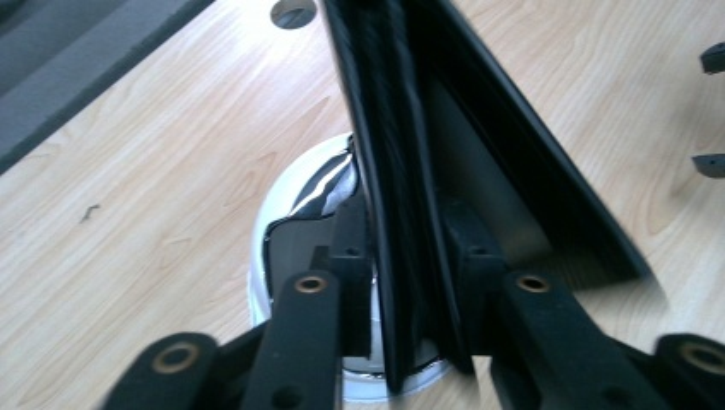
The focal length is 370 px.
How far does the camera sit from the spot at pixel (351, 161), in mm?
175 mm
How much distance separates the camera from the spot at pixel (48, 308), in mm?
282 mm
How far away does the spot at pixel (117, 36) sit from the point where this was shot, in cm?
121.7 cm
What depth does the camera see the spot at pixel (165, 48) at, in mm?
376 mm
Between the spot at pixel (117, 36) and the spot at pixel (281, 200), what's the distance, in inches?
55.6 in
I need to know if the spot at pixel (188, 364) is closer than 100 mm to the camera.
Yep
